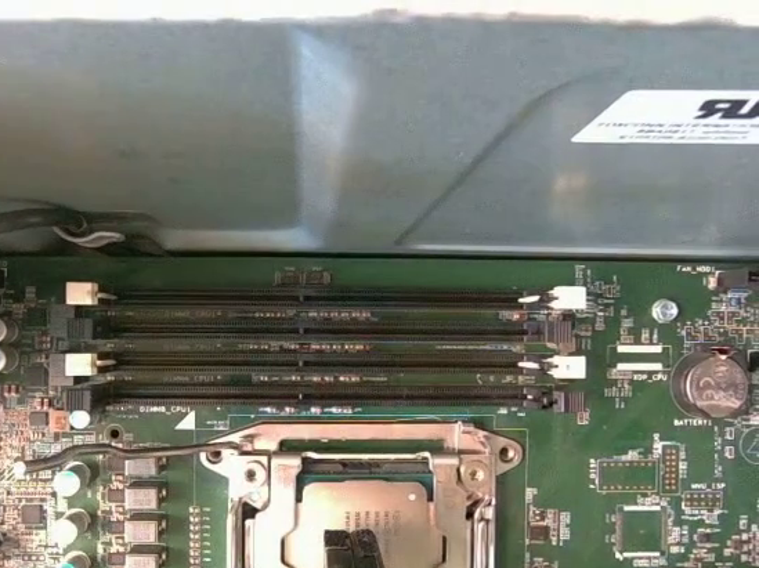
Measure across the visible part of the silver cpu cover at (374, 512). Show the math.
Actual size ≈ 8.3 cm
Edges: (229, 507), (494, 517)
Apparent size = √((494 - 229)² + (517 - 507)²) = 265 px
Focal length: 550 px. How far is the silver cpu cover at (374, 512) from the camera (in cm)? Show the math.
Distance = focal length × actual size / apparent size = 550 × 8.3 / 265 = 17.2 cm
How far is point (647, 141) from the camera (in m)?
0.077
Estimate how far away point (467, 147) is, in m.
0.082
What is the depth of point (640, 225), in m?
0.137
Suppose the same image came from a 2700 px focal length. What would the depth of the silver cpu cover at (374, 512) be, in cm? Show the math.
Distance = focal length × actual size / apparent size = 2700 × 8.3 / 265 = 84.6 cm
